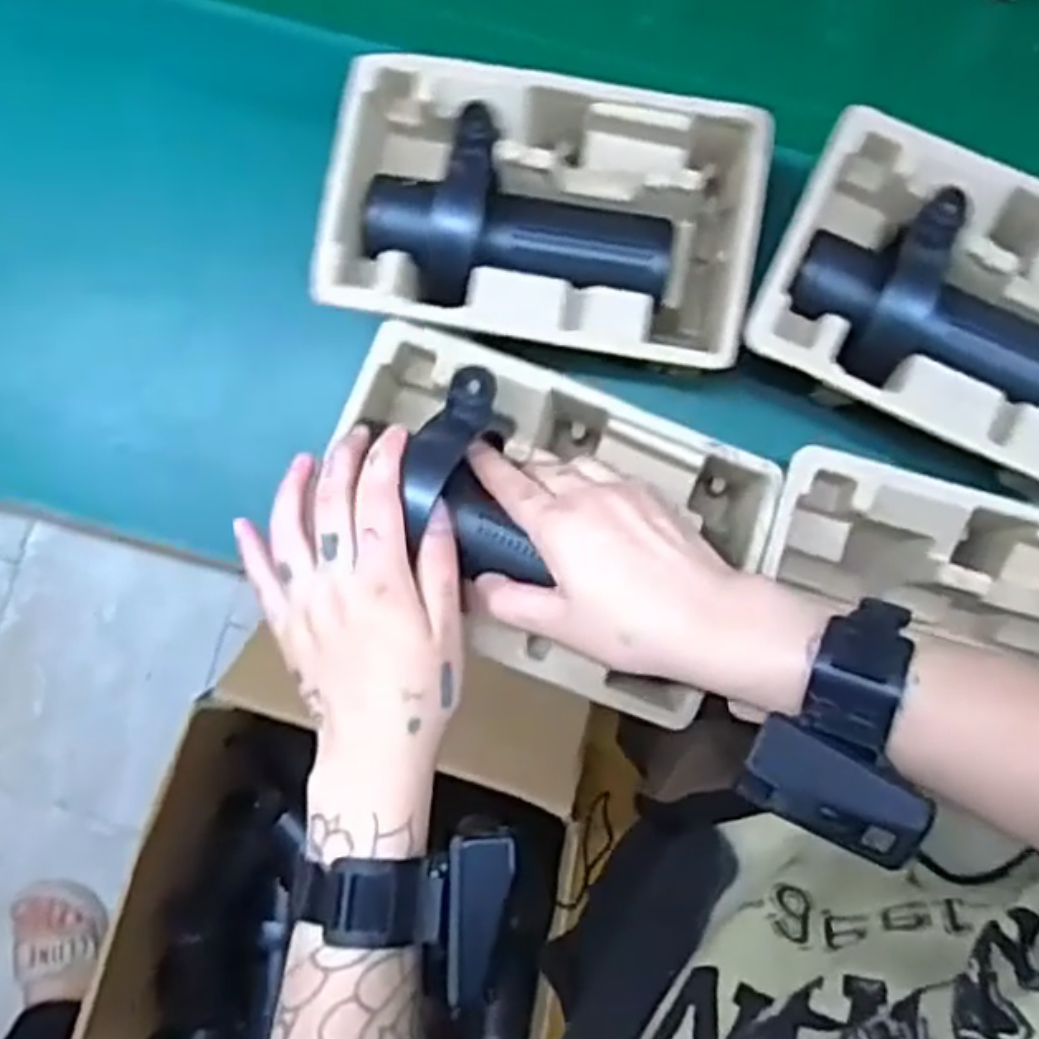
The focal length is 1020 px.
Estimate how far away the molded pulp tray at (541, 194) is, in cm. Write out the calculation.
Edges: (326, 172), (757, 247)
True size ~ 25.1 cm
Size in the image = sqrt((757 - 326)**2 + (247 - 172)**2) = 437 px
Distance = focal length * true size / size in the image = 1020 * 25.1 / 437 = 58.6 cm
